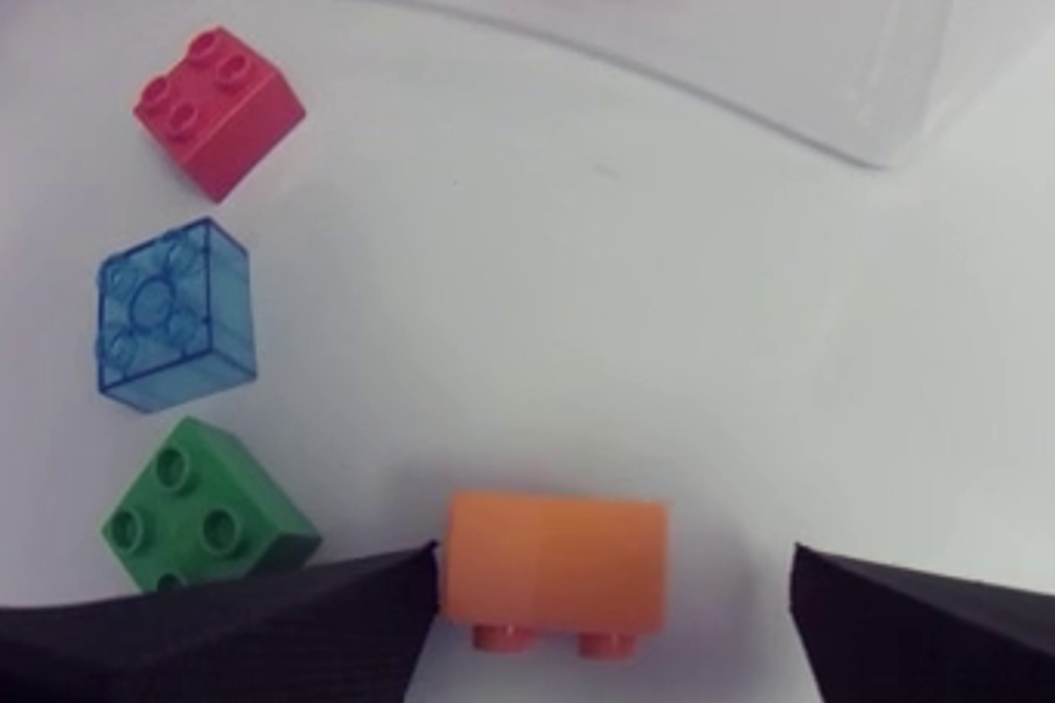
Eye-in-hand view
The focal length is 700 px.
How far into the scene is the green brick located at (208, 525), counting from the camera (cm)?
10.7 centimeters

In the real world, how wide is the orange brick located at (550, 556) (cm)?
1.9 centimeters

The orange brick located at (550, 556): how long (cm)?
3.1 centimeters

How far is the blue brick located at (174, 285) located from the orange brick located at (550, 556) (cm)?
9.5 centimeters

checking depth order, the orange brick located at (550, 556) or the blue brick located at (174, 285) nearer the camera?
The orange brick

